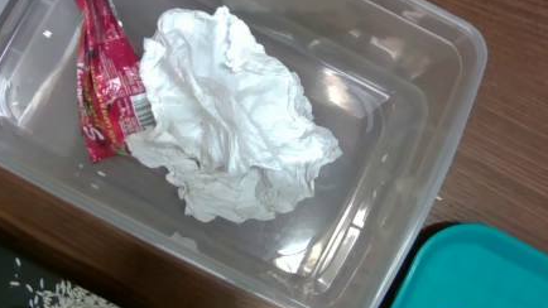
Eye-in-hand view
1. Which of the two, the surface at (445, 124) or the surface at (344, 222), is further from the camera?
surface at (344, 222)
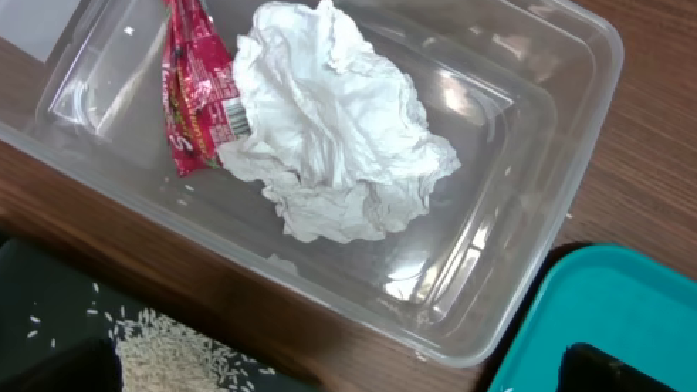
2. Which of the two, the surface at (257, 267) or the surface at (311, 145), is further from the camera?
surface at (311, 145)
